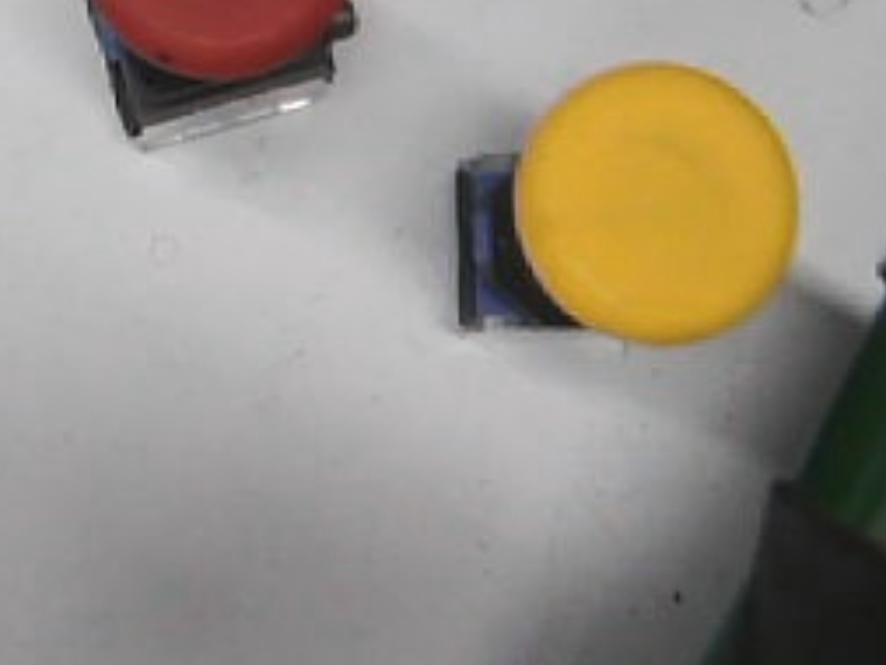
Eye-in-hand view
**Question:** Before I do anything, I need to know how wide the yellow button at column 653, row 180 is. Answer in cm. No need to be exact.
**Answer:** 4 centimetres

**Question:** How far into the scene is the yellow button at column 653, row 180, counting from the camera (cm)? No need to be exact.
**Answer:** 24 centimetres

